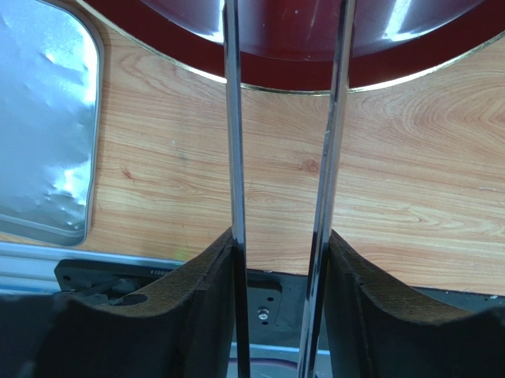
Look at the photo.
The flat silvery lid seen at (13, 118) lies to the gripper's left.
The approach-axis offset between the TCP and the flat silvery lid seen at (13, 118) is 9.2 cm.
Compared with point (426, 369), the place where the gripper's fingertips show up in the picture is higher.
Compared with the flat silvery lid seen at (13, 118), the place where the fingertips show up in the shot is lower.
